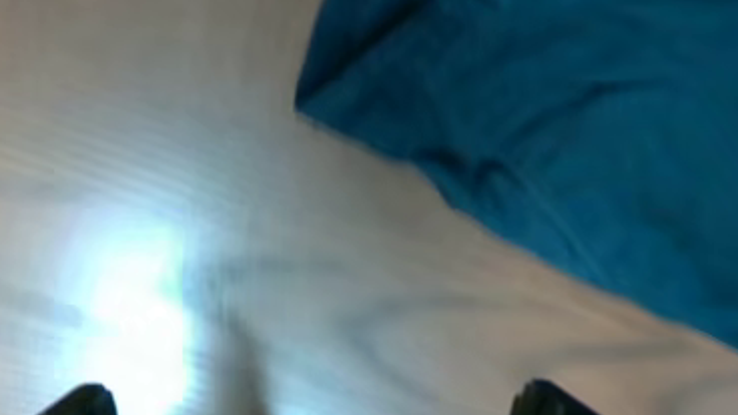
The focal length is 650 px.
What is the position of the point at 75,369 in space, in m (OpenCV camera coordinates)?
(-0.164, 0.090, 0.352)

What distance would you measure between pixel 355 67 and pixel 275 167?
68 mm

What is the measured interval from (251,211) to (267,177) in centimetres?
2.1

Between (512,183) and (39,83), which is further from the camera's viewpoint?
(512,183)

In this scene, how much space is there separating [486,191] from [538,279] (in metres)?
0.07

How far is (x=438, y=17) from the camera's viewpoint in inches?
13.35

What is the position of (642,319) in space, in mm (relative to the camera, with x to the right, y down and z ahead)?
(163, 67, 407)

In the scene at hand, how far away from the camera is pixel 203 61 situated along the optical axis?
328 millimetres

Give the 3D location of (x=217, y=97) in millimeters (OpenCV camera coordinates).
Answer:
(-79, -58, 333)

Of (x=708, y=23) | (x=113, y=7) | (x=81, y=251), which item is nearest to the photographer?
(x=113, y=7)

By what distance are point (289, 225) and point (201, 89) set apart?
8.7 cm

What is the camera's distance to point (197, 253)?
350 millimetres

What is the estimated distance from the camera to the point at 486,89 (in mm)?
351

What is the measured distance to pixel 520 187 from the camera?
1.196 feet

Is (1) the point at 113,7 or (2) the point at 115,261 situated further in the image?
(2) the point at 115,261

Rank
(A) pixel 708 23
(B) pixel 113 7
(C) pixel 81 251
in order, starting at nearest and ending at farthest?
(B) pixel 113 7 < (C) pixel 81 251 < (A) pixel 708 23

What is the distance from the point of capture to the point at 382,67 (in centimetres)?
33.8

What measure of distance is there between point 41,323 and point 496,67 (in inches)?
11.09

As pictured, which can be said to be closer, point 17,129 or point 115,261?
point 17,129

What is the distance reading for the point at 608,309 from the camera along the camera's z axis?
401 millimetres

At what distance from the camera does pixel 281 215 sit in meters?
0.35

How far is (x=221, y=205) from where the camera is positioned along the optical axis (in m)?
0.35
